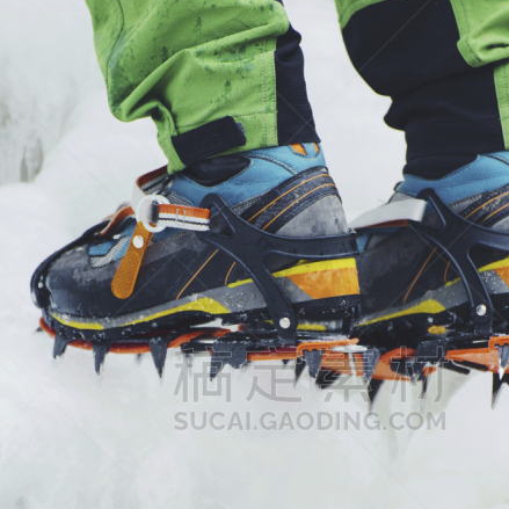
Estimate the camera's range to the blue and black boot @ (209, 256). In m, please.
0.983
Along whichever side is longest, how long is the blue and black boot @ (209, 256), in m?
0.280
